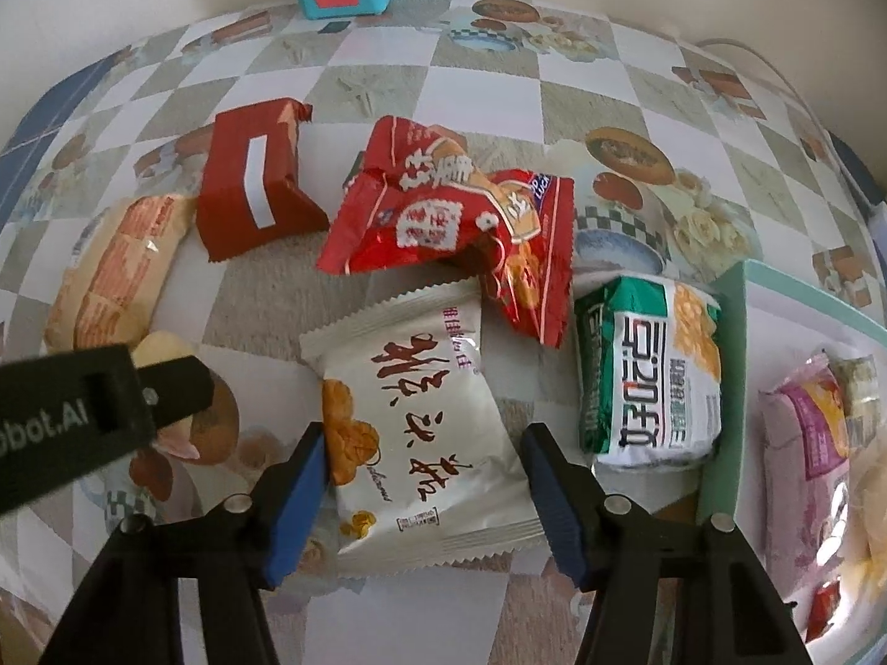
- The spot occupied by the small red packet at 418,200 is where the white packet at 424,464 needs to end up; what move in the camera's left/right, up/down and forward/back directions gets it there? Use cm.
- 0.2 cm left; 7.6 cm up; 0.4 cm forward
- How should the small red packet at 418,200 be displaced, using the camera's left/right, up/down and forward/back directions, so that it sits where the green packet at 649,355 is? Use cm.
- 7.3 cm right; 4.6 cm down; 0.2 cm back
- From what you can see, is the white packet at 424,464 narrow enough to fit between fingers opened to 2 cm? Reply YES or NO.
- NO
